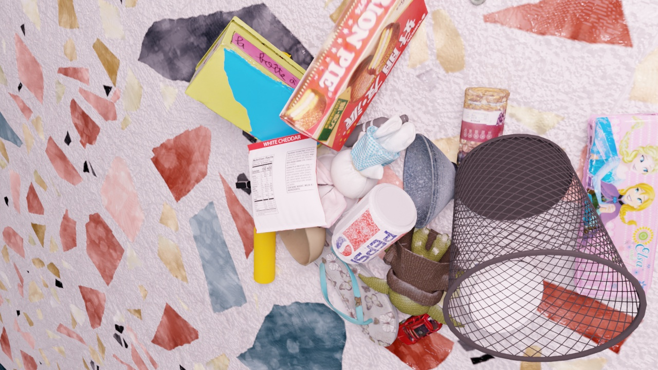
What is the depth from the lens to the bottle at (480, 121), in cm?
63.3
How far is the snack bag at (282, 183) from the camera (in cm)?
72.3
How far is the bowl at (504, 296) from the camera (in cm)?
66.7
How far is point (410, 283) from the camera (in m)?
0.693
